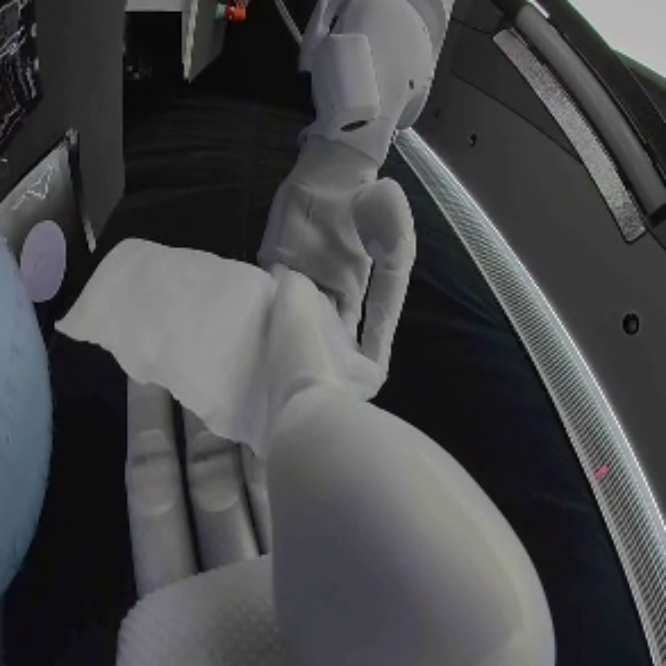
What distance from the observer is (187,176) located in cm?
128.9

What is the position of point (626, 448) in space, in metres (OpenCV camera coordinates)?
(1.167, 0.329, 0.815)

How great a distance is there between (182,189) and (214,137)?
1.898 ft

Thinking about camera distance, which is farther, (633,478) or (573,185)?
(573,185)

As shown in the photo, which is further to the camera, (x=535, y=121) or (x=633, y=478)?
(x=535, y=121)

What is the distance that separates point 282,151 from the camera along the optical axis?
1.756 metres

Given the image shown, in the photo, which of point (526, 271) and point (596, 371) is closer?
point (596, 371)

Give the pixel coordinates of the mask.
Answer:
(196,335)

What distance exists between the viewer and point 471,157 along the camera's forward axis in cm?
176.6

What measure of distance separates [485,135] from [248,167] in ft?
4.571

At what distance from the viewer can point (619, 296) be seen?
36.34 inches

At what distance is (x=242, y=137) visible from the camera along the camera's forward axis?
1716 millimetres

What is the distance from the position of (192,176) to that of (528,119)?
1.707 metres

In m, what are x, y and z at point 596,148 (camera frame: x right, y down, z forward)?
(0.373, -0.237, 0.319)

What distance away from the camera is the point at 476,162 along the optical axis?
1.729 metres

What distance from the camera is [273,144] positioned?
1.787m

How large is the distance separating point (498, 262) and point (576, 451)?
919mm

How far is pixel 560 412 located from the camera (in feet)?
3.550
